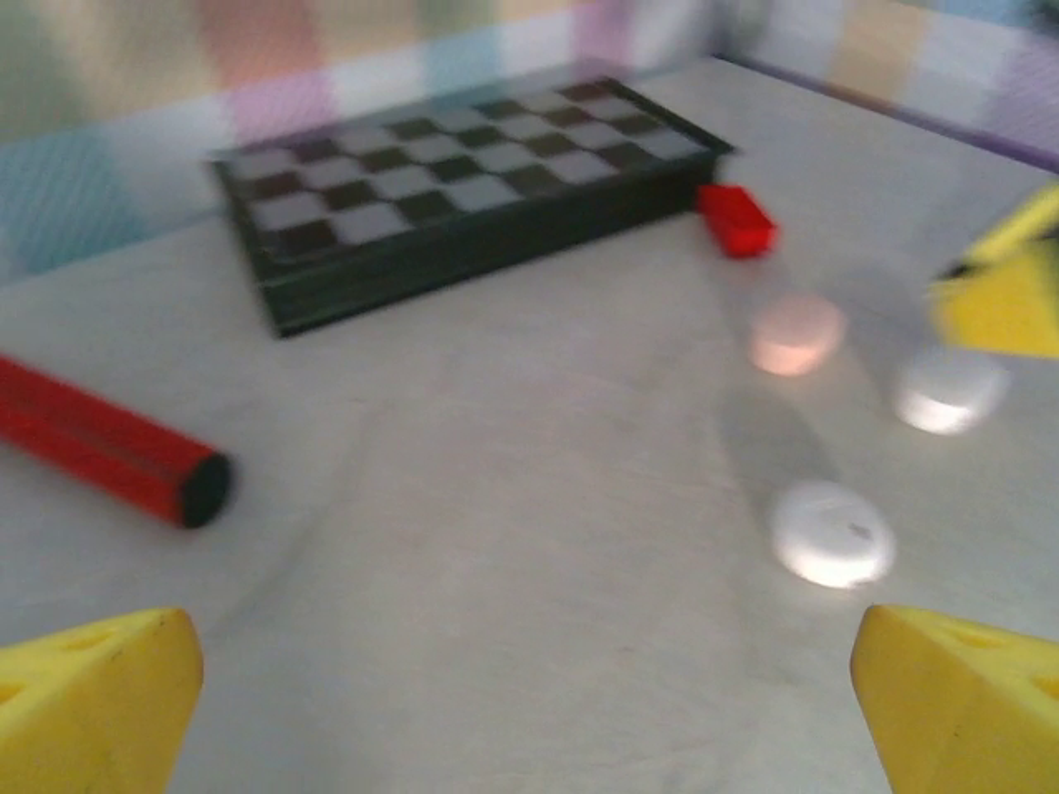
From the middle of the image, which direction, right or left, should a sideways sweep go so that it reaches the border having never met the small red block at <737, 219>?
Answer: left
If you were moving the pink case at <798, 334> instead, would you move it left or right, as the camera sees it, to put it dead centre?
Answer: left
